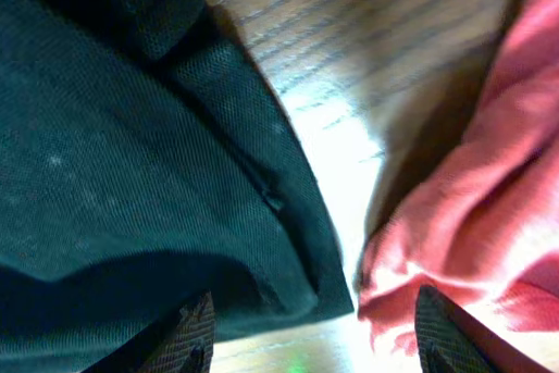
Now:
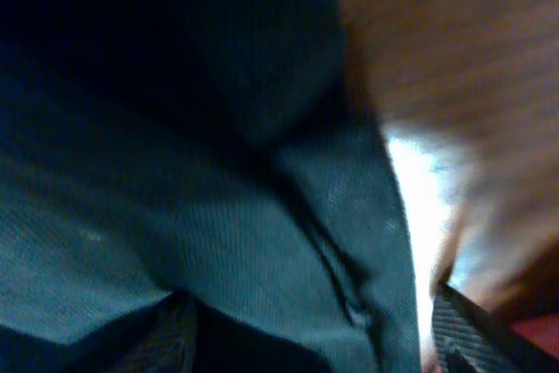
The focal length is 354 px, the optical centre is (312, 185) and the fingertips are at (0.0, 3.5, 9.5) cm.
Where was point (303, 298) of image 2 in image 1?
[229, 193]
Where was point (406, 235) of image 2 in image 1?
[295, 138]
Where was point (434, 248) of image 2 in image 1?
[321, 147]
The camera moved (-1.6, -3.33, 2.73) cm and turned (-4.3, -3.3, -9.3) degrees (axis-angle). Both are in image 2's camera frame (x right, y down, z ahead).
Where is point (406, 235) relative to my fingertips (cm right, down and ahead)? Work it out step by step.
In image 1: (295, 138)
Lens distortion: small
With the camera's turn undone = (295, 138) rotated by (4.3, 3.3, 9.3) degrees = (325, 110)
Parallax in y = 110 - 235 = -125 px
Pixels from centre = 110 - 185 = -75 px
Depth = (focal length × move down - pixels from centre × move ahead) / parallax = (354 × (-3.33) - (-75) × 2.73) / (-125) = (-1178.82 - (-204.75)) / (-125) = -974.07 / (-125) = 7.8 cm
Right of the camera = (x - centre x) × depth / focal length = (406 - 312) × 7.8 / 354 = 2.1 cm
Down from the camera = (y - centre y) × depth / focal length = (235 - 185) × 7.8 / 354 = 1.1 cm
From the fingertips = (right, down, depth) - fingertips = (2.1, 1.1, 7.8) - (0.0, 3.5, 9.5) = (2.1, -2.4, -1.7) cm
Between the fingers? no
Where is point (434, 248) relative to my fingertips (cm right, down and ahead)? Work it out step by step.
In image 1: (321, 147)
Lens distortion: small
With the camera's turn undone = (321, 147) rotated by (4.3, 3.3, 9.3) degrees = (350, 123)
Parallax in y = 123 - 248 = -125 px
Pixels from centre = 123 - 185 = -62 px
Depth = (focal length × move down - pixels from centre × move ahead) / parallax = (354 × (-3.33) - (-62) × 2.73) / (-125) = (-1178.82 - (-169.26)) / (-125) = -1009.56 / (-125) = 8.1 cm
Right of the camera = (x - centre x) × depth / focal length = (434 - 312) × 8.1 / 354 = 2.8 cm
Down from the camera = (y - centre y) × depth / focal length = (248 - 185) × 8.1 / 354 = 1.4 cm
From the fingertips = (right, down, depth) - fingertips = (2.8, 1.4, 8.1) - (0.0, 3.5, 9.5) = (2.8, -2.1, -1.4) cm
Between the fingers? no
